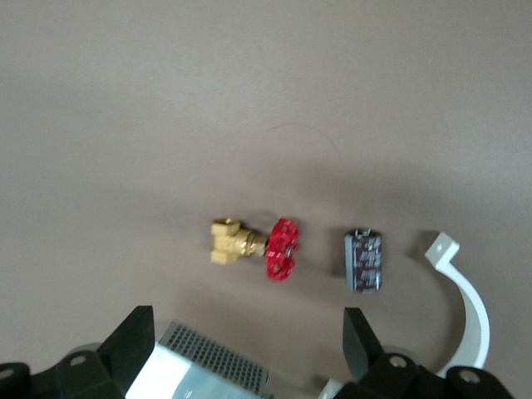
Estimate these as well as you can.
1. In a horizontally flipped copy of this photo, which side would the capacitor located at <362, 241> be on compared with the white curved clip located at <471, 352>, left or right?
right
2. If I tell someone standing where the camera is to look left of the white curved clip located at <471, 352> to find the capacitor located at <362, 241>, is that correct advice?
yes
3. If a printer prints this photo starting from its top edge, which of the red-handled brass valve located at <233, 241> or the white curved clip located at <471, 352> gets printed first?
the red-handled brass valve
